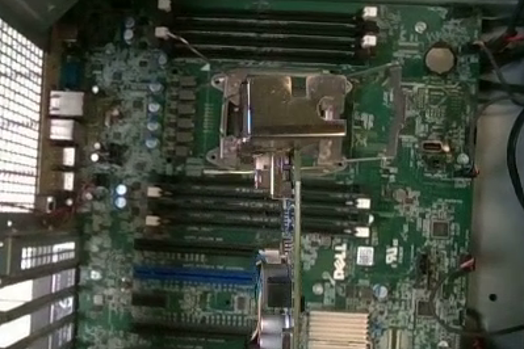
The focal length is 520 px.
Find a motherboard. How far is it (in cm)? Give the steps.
Location: (192, 213)
Endpoints: (80, 211), (469, 218)
Span in the image = √((469 - 80)² + (218 - 211)²) = 389 px
Real span ≈ 28.4 cm
Distance from the camera = focal length · real span / span in the image = 520 · 28.4 / 389 = 38.0 cm
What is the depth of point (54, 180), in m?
0.369
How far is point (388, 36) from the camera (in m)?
0.375
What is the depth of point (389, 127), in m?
0.374
